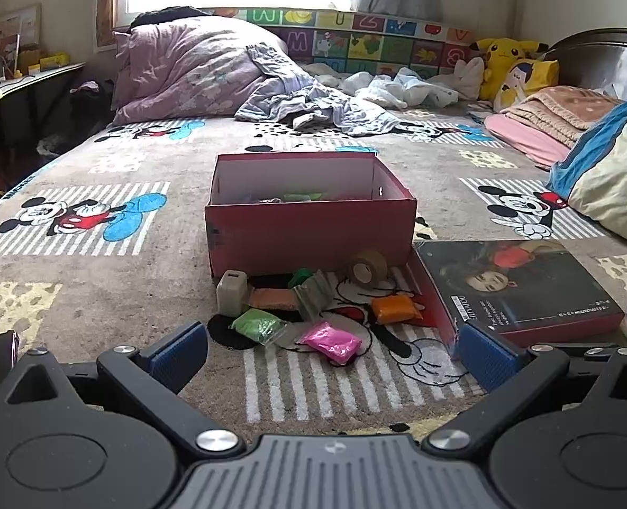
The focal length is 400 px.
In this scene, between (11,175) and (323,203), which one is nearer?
(323,203)

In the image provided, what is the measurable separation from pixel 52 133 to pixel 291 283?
1.932 metres

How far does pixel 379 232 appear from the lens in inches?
20.50

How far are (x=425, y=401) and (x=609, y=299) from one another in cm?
32.8

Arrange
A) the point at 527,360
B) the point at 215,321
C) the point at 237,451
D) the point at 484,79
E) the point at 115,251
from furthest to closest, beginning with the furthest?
the point at 484,79
the point at 115,251
the point at 215,321
the point at 527,360
the point at 237,451

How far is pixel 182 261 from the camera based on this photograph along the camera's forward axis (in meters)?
0.549

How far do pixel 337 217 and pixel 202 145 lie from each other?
2.203 feet

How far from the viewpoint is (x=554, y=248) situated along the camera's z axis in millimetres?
561

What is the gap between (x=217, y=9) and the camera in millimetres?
1552

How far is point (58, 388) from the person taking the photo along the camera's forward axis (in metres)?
0.071

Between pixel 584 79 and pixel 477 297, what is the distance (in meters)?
1.416

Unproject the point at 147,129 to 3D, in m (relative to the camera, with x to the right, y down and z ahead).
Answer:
(-0.543, -0.396, 1.158)

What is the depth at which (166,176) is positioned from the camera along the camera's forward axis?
2.713 feet

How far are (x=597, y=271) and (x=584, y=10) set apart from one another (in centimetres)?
150.6

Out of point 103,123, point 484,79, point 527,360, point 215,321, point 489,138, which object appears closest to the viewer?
point 527,360

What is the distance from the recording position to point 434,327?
17.89 inches

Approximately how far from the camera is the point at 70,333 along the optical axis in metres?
0.402

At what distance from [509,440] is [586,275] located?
578mm

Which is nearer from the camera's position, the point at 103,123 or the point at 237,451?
the point at 237,451

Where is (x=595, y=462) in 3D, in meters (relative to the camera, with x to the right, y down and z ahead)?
(0.046, 0.036, 0.046)

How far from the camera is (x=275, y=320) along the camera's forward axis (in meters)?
0.440

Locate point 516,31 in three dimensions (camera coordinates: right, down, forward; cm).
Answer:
(112.8, -123.9, 174.7)

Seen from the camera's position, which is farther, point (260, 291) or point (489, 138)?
point (489, 138)
